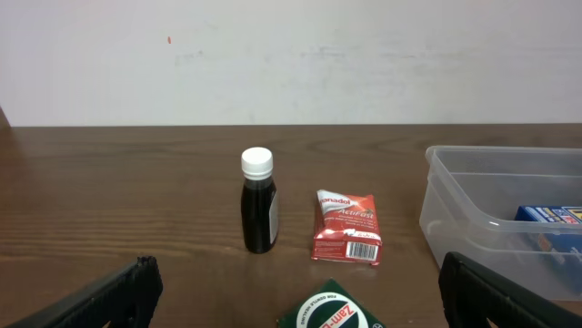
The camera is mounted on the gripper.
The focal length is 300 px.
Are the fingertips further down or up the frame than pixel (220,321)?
Up.
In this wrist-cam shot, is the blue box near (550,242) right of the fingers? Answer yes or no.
Yes.
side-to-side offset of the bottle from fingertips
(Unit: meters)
Left 0.032 meters.
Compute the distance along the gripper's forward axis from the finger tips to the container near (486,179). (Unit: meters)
About 0.200 meters.
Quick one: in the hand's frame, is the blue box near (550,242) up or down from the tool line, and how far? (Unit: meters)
Down 0.078 meters.
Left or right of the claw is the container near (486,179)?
Right.
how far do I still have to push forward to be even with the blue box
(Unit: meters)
About 0.103 meters.
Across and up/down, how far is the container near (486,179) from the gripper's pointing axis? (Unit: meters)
Right 0.203 meters / down 0.077 meters.
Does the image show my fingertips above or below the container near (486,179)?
Below.
